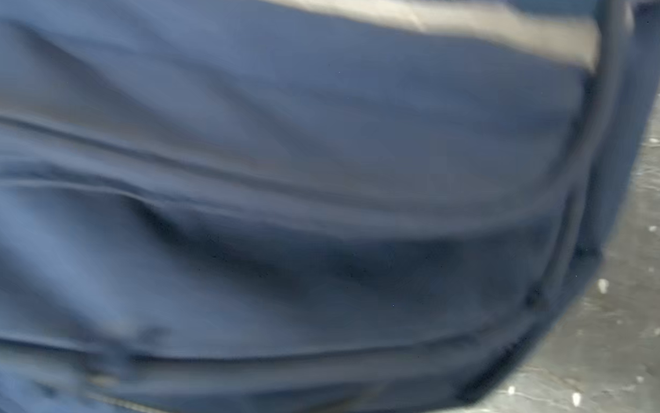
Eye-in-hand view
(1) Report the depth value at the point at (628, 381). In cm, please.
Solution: 21.4 centimeters
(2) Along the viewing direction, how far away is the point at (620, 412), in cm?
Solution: 21.3 centimeters
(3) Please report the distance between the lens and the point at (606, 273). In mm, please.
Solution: 216 millimeters
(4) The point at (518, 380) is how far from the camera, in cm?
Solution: 20.9 centimeters
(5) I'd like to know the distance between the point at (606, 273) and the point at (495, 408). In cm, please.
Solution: 8.8 centimeters
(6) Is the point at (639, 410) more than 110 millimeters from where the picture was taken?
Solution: yes
